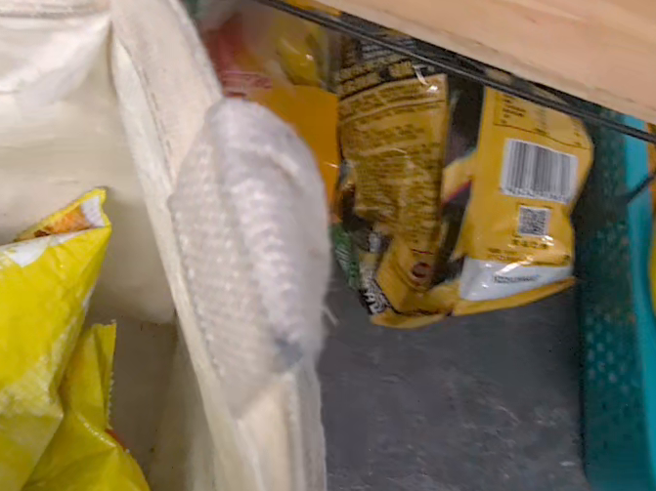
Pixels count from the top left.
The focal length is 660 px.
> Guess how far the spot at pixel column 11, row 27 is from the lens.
14.6 cm
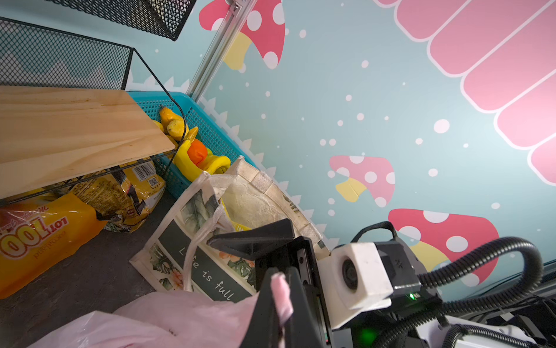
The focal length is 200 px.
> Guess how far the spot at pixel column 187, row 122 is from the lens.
67.1 cm
